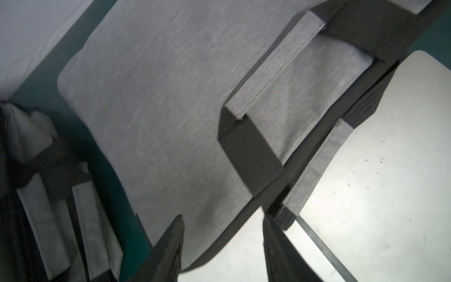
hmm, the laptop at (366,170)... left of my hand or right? Right, as far as I can tell.
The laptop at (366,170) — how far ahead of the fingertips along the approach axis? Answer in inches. 2.8 inches ahead.
